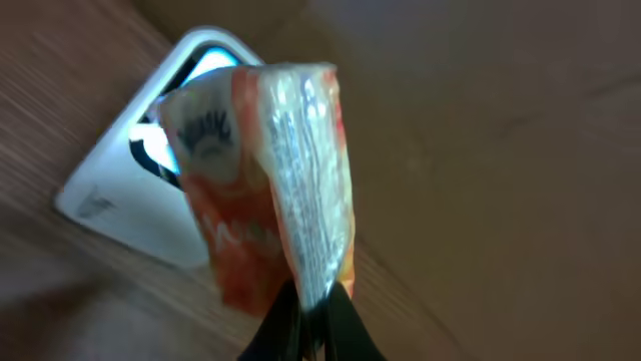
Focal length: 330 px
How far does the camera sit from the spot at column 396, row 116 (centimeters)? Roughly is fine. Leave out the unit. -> 25
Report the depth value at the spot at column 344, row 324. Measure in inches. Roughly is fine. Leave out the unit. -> 3
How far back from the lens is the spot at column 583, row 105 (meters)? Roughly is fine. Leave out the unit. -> 0.20
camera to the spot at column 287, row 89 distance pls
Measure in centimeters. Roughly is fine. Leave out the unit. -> 7
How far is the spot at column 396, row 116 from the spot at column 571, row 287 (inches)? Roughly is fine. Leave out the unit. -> 10
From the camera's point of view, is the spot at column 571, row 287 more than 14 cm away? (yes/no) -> yes
